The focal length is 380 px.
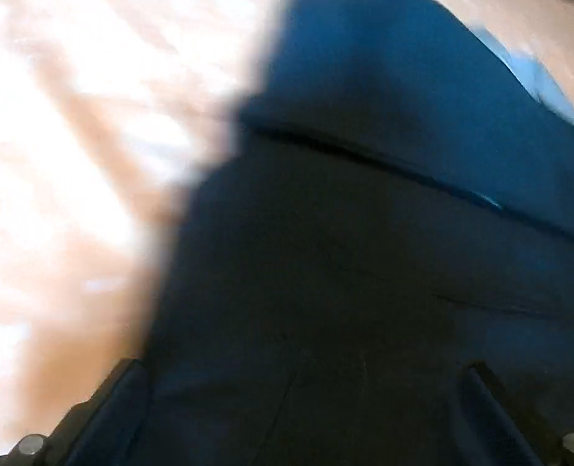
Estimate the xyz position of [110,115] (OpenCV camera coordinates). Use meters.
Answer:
(-0.085, -0.057, 0.161)

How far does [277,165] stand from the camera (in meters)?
0.16

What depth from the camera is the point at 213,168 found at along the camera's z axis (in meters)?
0.16

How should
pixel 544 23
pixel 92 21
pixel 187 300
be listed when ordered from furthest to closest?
pixel 544 23 > pixel 92 21 > pixel 187 300

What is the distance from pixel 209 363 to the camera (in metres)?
0.11

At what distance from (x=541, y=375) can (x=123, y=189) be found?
192 millimetres

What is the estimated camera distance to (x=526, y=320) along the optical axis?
0.468ft

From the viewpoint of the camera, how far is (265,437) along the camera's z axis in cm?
9.5

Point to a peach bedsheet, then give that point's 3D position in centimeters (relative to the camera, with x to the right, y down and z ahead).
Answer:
(19, 166), at (-11.6, -3.1, 13.3)

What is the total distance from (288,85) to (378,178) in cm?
7.2

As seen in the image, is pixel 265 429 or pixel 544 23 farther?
pixel 544 23

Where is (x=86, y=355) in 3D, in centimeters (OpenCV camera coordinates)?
(-6.6, 3.8, 10.6)

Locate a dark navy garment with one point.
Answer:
(401, 228)

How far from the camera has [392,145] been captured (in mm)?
174

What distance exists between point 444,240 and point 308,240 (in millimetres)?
62

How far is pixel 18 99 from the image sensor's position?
0.15 metres

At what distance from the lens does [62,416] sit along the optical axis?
0.307ft

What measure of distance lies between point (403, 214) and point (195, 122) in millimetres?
106
